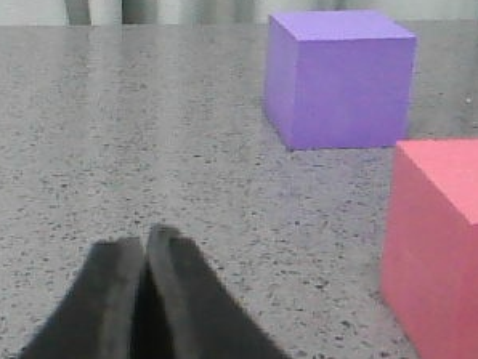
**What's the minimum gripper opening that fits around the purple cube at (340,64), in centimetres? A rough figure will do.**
8 centimetres

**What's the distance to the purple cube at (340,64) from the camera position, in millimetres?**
394 millimetres

